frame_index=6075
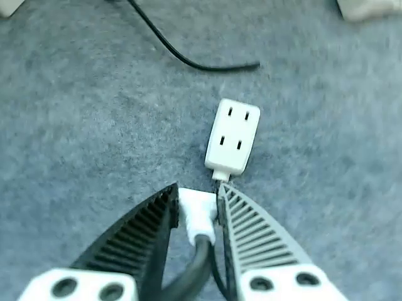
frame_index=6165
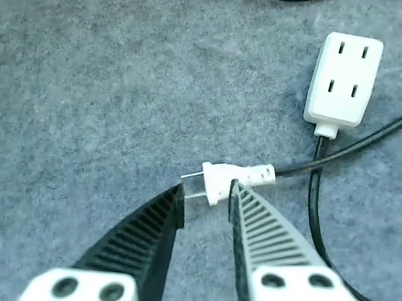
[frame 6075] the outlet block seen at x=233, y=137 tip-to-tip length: 2.3 inches
